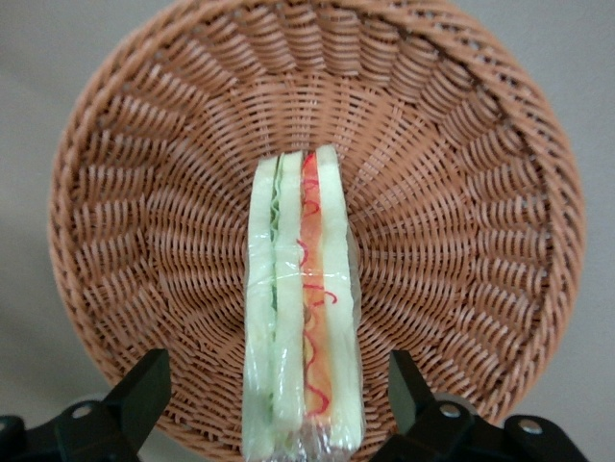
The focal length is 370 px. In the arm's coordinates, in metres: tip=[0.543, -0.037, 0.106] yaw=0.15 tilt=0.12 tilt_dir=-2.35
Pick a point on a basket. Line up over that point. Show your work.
Basket: pixel (461, 192)
Going straight down, the gripper lands at: (282, 355)
Gap right in the picture ≈ 0.099 m
Gap up in the picture ≈ 0.061 m
Picture right, in the arm's axes = (cos(yaw), sin(yaw)) = (cos(0.15), sin(0.15)) = (0.989, 0.149)
Picture up, in the arm's axes = (-sin(yaw), cos(yaw)) = (-0.149, 0.989)
Move = gap right · picture right + gap up · picture up = 0.099 · (0.989, 0.149) + 0.061 · (-0.149, 0.989) = (0.089, 0.075) m
Goal = tip + move = (0.543, -0.037) + (0.089, 0.075) = (0.632, 0.038) m
Distance to move = √(0.089² + 0.075²) = 0.116 m
Lined up to begin with (within 0.02 m)? 0.116 ≥ 0.02, so no
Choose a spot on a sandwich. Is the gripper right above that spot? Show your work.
Sandwich: pixel (303, 308)
Going straight down, the gripper lands at: (282, 355)
Gap right in the picture ≈ 0.009 m
Gap up in the picture ≈ 0.021 m
Picture right, in the arm's axes = (cos(yaw), sin(yaw)) = (cos(0.15), sin(0.15)) = (0.989, 0.149)
Picture up, in the arm's axes = (-sin(yaw), cos(yaw)) = (-0.149, 0.989)
Move = gap right · picture right + gap up · picture up = 0.009 · (0.989, 0.149) + 0.021 · (-0.149, 0.989) = (0.006, 0.022) m
Goal = tip + move = (0.543, -0.037) + (0.006, 0.022) = (0.549, -0.015) m
Distance to move = √(0.006² + 0.022²) = 0.023 m
Lined up (within 0.02 m)? 0.023 ≥ 0.02, so no
